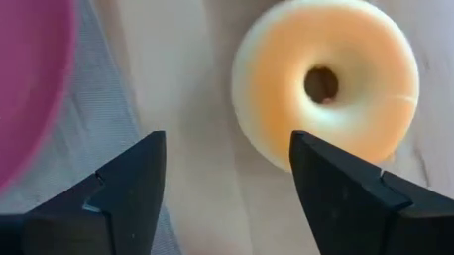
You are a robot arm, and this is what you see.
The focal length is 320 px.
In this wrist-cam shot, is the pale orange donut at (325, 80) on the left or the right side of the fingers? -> My answer: right.
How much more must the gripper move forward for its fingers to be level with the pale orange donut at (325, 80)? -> The pale orange donut at (325, 80) is 4.7 cm ahead.
